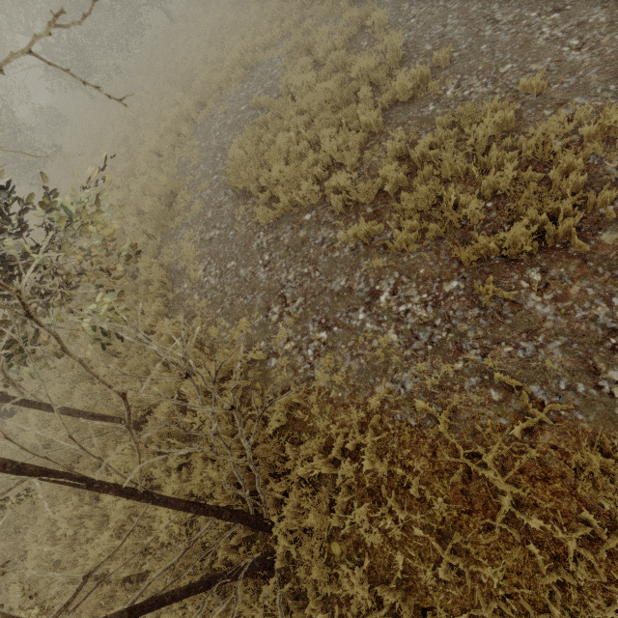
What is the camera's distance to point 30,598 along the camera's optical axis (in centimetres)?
482

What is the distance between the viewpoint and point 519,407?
3734 mm

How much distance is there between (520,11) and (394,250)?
6.36 metres

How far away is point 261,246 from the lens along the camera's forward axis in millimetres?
7301

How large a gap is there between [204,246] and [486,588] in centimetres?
839

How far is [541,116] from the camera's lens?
534cm

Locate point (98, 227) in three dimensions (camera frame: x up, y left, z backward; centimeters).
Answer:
(139, 359, -528)

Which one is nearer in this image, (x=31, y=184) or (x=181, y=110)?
(x=181, y=110)

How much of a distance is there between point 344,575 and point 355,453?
1.34m

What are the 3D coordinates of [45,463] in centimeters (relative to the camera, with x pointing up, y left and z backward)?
(-335, 572, -671)

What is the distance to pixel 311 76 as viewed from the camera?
8.52 metres

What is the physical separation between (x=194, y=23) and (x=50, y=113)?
12.3 metres

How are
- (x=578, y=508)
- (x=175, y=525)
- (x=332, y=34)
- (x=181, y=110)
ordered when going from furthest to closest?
(x=181, y=110) → (x=332, y=34) → (x=175, y=525) → (x=578, y=508)

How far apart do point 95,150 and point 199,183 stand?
12.1 metres

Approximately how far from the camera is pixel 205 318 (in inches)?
280

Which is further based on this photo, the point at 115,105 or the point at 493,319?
the point at 115,105

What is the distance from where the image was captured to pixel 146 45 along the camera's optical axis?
70.2ft

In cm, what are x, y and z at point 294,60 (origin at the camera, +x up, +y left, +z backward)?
(829, 50, -1030)

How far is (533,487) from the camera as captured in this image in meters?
3.37

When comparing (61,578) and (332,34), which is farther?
(332,34)

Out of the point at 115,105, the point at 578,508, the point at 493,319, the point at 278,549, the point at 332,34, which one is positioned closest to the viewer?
the point at 578,508

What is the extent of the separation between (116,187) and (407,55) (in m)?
12.5

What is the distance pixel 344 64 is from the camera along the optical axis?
29.1 ft
